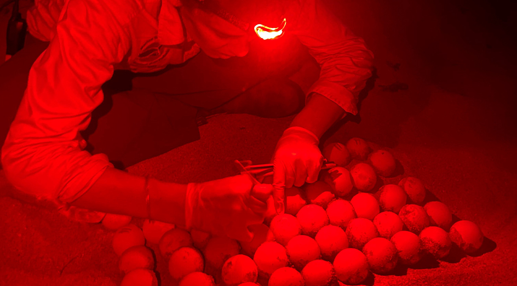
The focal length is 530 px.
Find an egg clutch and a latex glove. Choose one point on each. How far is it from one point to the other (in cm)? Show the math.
Egg clutch: at (308, 231), depth ≈ 77.5 cm
Latex glove: at (227, 206), depth ≈ 75.0 cm
Offset in the image plane ≈ 12.3 cm
Depth offset = 77.5 − 75.0 = 2.5 cm
Total distance = √(offset in the image plane² + depth offset²) = √(12.3² + 2.5²) = 12.6 cm
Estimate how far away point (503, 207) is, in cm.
83.2
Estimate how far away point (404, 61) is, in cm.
109.7
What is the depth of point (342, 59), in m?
0.90
